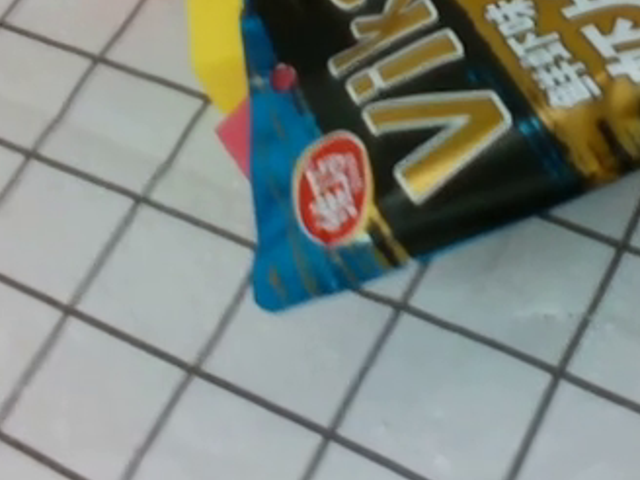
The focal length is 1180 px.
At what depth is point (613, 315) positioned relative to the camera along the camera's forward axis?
11.67 inches

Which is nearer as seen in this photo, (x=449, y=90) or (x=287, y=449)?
(x=449, y=90)

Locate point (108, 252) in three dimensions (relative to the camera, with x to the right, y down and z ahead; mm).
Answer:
(-62, 4, 356)

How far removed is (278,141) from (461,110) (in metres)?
0.049

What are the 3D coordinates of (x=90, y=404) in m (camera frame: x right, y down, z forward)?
(-0.062, 0.045, 0.334)

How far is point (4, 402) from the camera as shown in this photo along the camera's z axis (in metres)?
0.343

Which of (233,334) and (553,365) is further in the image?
(233,334)

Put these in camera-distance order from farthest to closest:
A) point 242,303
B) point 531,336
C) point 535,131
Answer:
point 242,303 > point 531,336 > point 535,131

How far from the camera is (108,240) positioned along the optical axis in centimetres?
35.8

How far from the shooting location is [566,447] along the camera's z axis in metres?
0.285

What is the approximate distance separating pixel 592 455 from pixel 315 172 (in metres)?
0.095

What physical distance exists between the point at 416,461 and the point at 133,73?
0.165 m

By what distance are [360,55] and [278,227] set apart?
0.049 meters

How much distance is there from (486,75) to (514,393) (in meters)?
0.080

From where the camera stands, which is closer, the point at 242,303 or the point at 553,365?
the point at 553,365

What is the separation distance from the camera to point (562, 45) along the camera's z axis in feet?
0.902

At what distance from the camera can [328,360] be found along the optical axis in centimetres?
31.6

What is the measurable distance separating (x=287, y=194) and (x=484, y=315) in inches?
2.46

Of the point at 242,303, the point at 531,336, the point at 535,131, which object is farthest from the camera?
the point at 242,303

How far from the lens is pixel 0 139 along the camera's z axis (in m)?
0.390

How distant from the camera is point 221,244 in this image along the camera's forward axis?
0.345 metres

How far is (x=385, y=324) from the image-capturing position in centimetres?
31.5

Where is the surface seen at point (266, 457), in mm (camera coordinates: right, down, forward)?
(-14, 56, 309)
